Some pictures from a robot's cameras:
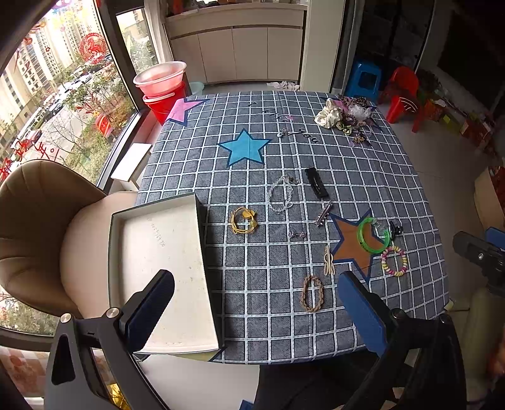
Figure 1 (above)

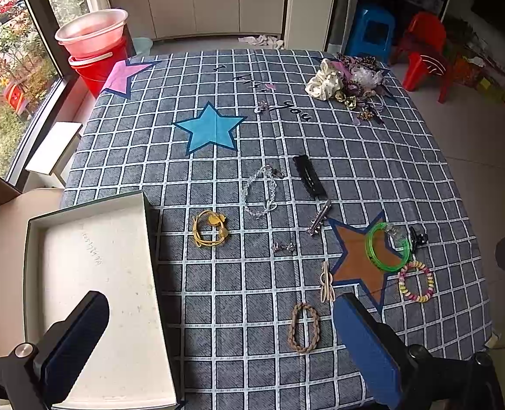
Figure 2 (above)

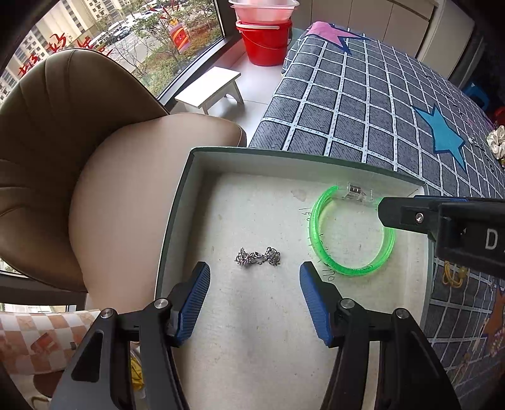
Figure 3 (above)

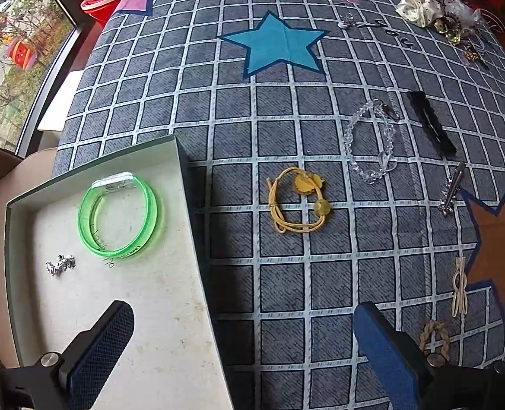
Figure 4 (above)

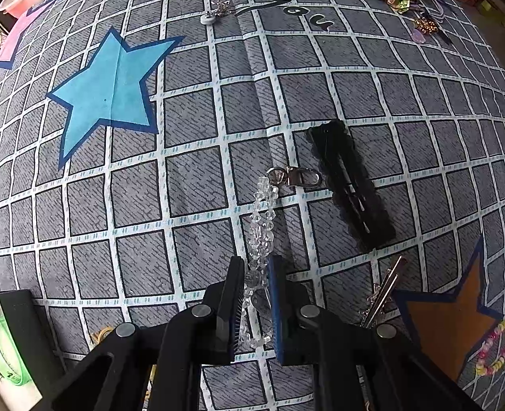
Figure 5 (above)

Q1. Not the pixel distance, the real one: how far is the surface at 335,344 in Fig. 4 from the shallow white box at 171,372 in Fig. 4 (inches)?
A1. about 5.2 in

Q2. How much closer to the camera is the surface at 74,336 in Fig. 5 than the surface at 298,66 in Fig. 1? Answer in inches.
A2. 48.7 in

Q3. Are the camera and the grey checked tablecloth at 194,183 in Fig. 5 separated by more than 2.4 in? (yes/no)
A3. yes

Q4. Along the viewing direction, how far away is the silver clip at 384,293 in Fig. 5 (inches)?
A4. about 5.0 in

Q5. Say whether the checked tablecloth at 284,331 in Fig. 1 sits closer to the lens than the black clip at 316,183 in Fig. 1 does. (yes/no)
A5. yes

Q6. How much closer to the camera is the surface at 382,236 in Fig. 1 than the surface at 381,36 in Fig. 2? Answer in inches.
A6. 43.1 in

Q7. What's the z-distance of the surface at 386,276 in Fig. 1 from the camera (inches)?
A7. about 12.3 in

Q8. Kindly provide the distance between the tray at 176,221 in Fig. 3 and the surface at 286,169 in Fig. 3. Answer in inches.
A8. about 3.8 in

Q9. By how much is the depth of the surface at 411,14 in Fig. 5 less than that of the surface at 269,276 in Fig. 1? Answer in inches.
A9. 6.3 in

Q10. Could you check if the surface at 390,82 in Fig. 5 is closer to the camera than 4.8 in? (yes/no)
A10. no

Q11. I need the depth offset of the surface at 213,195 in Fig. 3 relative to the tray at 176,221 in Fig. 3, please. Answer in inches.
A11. about 1.2 in

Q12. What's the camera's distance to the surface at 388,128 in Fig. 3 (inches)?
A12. about 6.9 in

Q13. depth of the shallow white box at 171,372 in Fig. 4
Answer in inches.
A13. about 6.9 in

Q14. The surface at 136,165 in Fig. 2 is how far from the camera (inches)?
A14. about 16.5 in

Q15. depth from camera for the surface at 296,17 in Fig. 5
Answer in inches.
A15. about 6.3 in

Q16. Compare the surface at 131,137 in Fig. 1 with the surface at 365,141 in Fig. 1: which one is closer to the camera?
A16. the surface at 365,141 in Fig. 1

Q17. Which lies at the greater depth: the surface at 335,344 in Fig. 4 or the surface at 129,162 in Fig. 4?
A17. the surface at 129,162 in Fig. 4

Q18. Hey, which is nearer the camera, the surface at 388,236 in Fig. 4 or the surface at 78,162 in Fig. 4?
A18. the surface at 388,236 in Fig. 4

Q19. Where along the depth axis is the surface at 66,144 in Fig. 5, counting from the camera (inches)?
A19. about 5.6 in

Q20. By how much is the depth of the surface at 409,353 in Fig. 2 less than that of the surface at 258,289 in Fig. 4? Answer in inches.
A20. 5.1 in

